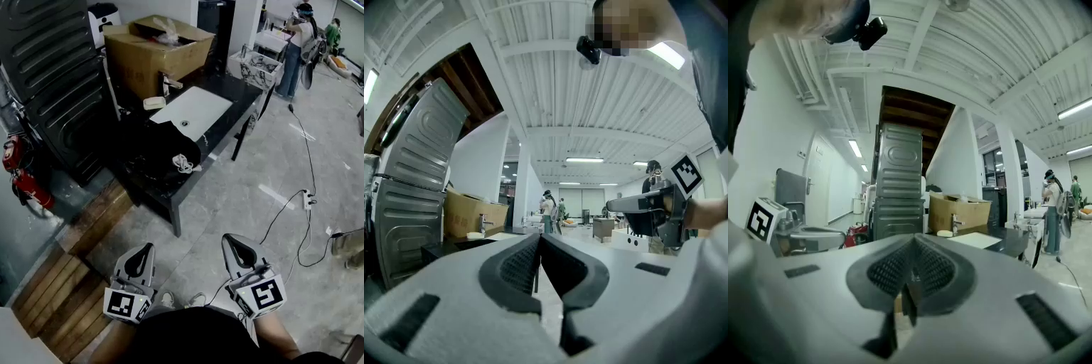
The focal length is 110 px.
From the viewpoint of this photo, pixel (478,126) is 1.66 m away.
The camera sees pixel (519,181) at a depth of 2.43 m.
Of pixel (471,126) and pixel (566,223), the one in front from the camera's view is pixel (471,126).
